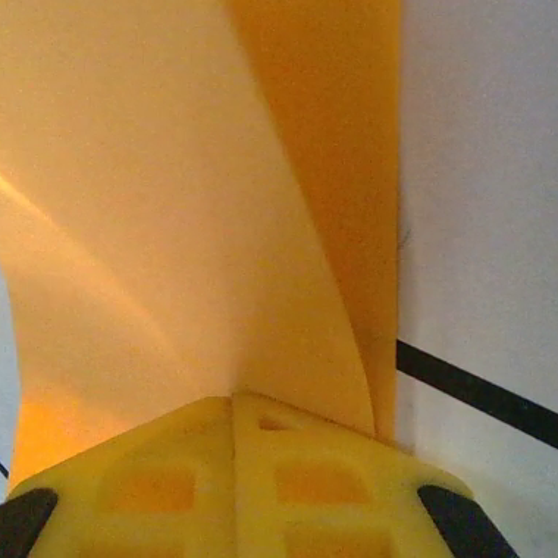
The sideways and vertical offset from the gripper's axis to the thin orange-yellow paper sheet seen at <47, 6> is 30 mm to the left and 60 mm up.
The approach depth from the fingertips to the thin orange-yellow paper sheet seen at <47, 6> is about 29 mm.
